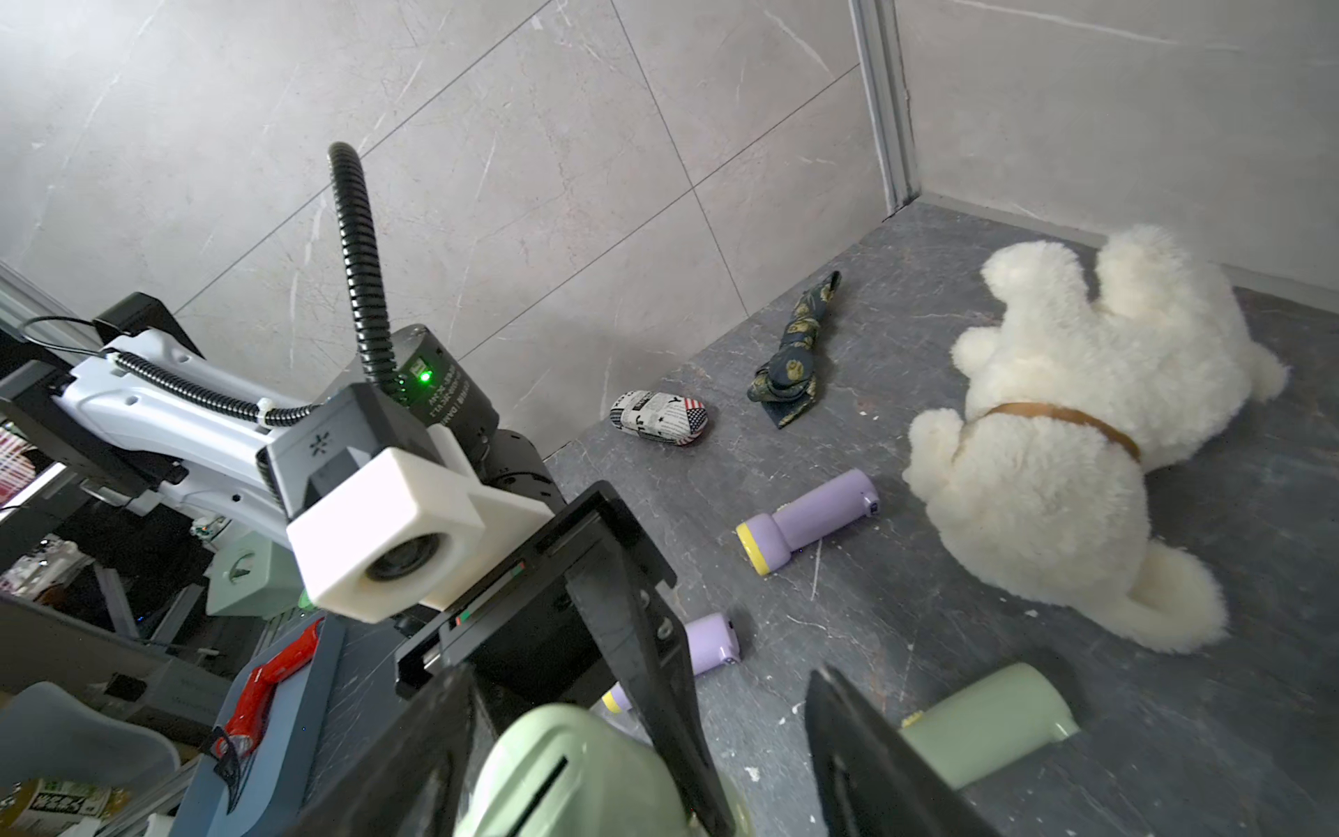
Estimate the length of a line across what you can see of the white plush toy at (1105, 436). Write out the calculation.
True size ≈ 22.3 cm
Edges: (1040, 600), (1180, 249)
Apparent size = √((1180 - 1040)² + (600 - 249)²) = 378 px
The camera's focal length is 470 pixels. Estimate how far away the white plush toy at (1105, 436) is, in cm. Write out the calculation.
Depth = focal length × true size / apparent size = 470 × 22.3 / 378 = 27.7 cm
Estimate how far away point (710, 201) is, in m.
0.68
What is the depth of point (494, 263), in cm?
65.0
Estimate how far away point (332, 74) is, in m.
0.51
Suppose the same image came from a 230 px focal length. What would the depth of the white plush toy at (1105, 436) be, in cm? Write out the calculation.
Depth = focal length × true size / apparent size = 230 × 22.3 / 378 = 13.6 cm
